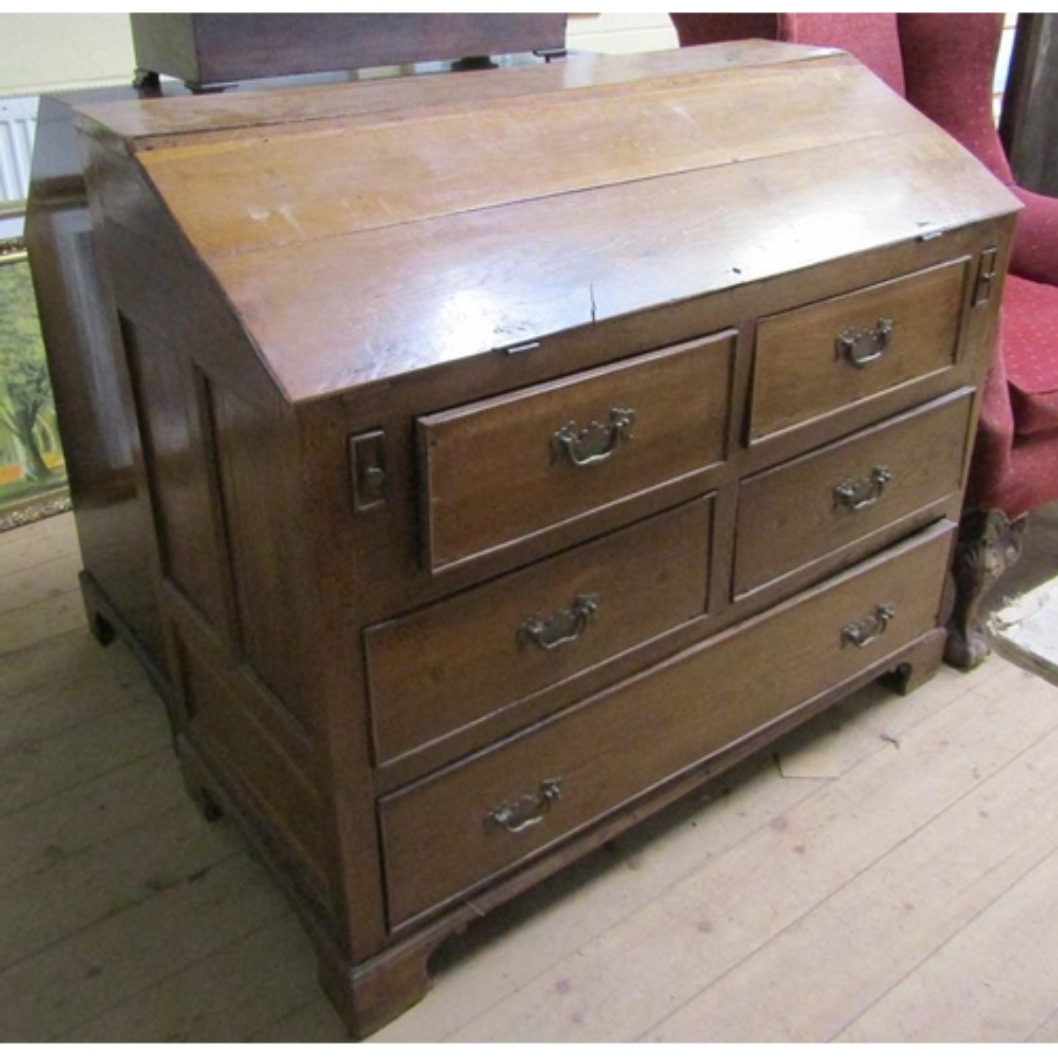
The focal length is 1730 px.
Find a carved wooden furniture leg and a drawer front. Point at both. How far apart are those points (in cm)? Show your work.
Carved wooden furniture leg: pixel (976, 578), depth ≈ 269.5 cm
Drawer front: pixel (650, 726), depth ≈ 229.6 cm
Gap across the image ≈ 56.6 cm
Depth gap = 269.5 - 229.6 = 39.9 cm
Distance = √(gap across the image² + depth gap²) = √(56.6² + 39.9²) = 69.3 cm
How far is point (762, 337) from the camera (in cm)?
212.8
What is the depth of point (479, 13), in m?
2.344
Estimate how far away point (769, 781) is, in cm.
255.3
